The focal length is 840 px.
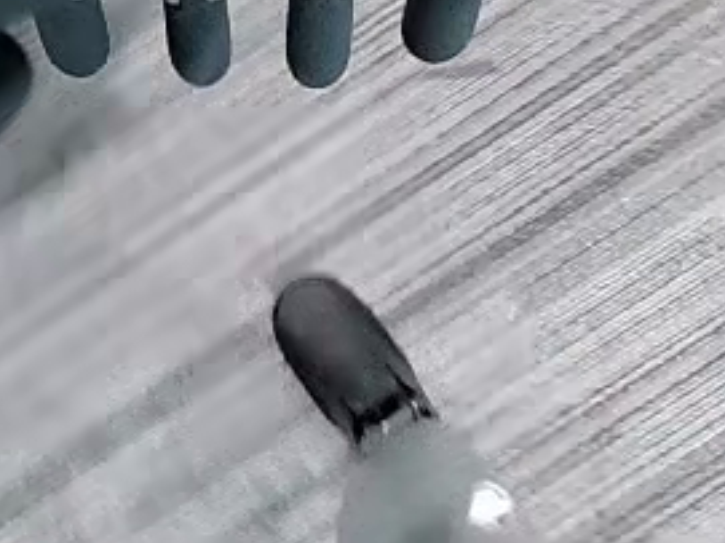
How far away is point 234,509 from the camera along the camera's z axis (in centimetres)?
56.3

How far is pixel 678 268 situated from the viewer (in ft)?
1.998

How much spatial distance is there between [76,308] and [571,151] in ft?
1.179

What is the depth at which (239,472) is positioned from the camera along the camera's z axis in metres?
0.566

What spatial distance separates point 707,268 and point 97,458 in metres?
0.432

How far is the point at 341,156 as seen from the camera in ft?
1.951

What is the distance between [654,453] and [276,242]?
0.288 metres

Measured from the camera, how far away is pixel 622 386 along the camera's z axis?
59.9 cm

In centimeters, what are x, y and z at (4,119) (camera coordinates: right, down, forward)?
(-2.5, -1.1, 5.5)

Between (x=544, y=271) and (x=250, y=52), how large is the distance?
255 millimetres

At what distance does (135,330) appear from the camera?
57.0 centimetres

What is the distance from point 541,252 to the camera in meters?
0.601

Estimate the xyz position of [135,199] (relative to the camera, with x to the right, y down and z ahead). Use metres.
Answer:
(-0.160, -0.051, 0.579)

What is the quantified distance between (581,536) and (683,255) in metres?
0.200

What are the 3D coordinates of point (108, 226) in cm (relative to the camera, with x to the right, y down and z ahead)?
(-17.9, -3.2, 57.6)

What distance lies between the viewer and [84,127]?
1.909ft

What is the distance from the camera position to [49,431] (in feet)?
1.834
